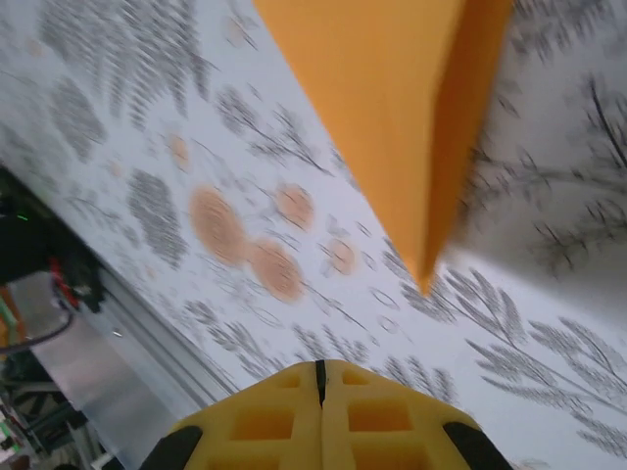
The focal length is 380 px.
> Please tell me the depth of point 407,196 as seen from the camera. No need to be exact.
4 in.
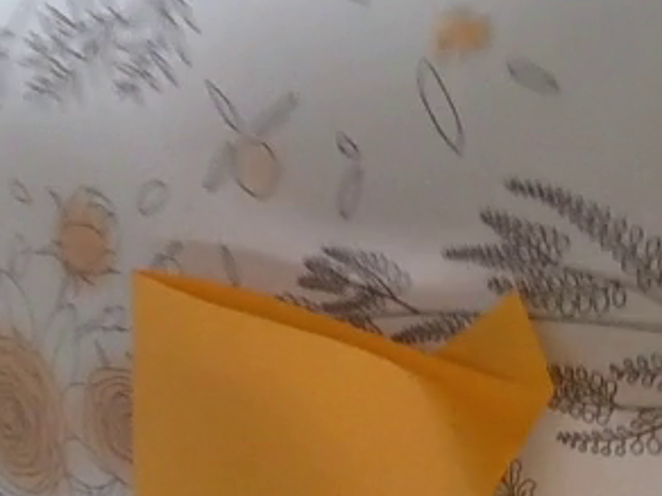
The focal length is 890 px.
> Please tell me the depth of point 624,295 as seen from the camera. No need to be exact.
4 in.
